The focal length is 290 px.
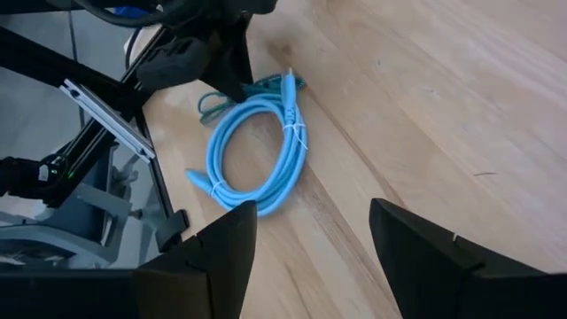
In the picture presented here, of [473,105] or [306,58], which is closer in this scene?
[473,105]

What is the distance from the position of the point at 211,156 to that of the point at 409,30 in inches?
9.37

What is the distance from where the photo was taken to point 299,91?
0.31 meters

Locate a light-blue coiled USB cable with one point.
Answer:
(258,161)

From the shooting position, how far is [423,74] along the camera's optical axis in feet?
0.79

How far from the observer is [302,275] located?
0.26m

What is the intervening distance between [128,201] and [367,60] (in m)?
1.13

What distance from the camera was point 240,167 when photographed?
1.061 ft

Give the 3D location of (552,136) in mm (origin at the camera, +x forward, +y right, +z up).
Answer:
(185, 174, 16)

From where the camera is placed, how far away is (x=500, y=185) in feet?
0.64

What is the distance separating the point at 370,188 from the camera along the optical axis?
0.24 m

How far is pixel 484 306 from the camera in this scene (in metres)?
0.05

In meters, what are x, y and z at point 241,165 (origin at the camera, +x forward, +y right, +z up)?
(0.324, -0.049, -0.004)

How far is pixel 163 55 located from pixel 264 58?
0.14 m

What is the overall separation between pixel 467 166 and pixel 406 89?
8.1cm

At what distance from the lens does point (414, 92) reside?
240mm

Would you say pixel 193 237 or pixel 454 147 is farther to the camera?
pixel 454 147

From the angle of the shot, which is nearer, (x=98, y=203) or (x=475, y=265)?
(x=475, y=265)
